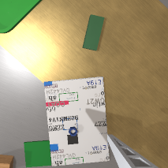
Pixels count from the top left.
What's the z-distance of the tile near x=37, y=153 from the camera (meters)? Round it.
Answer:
0.39 m
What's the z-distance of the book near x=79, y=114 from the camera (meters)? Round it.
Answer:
0.38 m
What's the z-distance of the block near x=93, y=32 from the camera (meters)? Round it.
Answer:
0.35 m
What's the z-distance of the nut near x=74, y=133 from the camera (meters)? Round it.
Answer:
0.38 m
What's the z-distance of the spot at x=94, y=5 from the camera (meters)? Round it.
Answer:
0.35 m
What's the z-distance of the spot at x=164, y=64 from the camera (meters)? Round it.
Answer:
0.39 m
